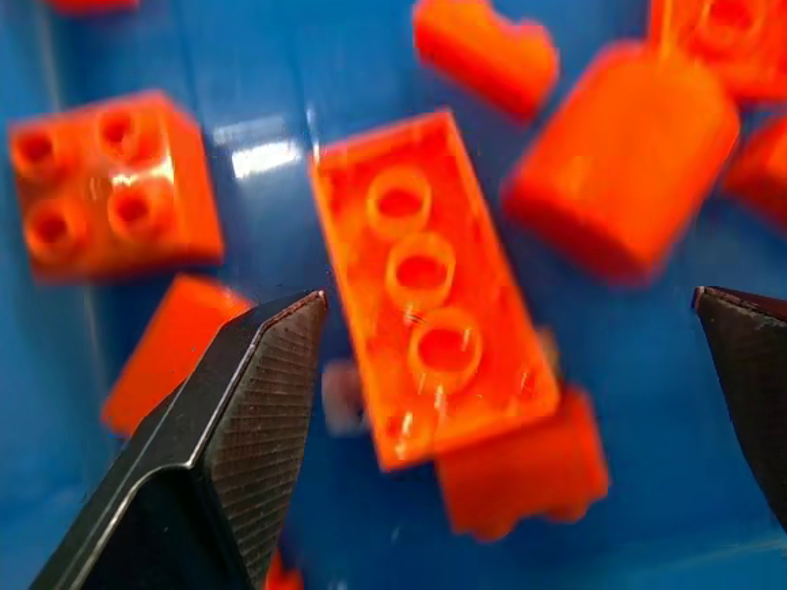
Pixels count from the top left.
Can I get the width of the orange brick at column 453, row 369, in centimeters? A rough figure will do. 3 cm
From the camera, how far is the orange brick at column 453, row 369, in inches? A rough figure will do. 4 in
